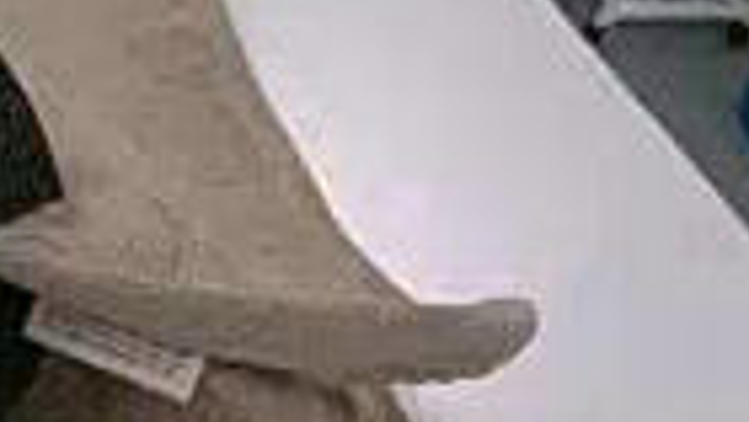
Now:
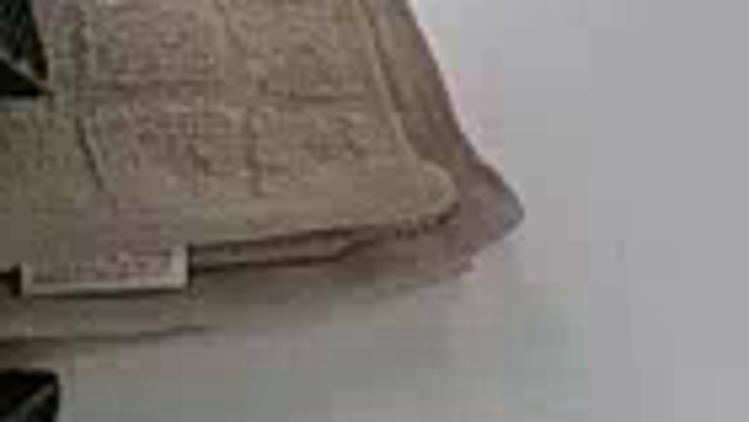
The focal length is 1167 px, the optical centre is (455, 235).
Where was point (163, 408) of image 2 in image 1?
out of view
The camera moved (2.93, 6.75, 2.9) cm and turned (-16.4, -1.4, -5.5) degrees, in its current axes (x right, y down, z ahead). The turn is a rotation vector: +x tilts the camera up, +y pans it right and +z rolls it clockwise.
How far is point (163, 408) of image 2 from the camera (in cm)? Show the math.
Same point in image 1: out of view, so can't triangulate
Depth by eye: about 20.6 cm
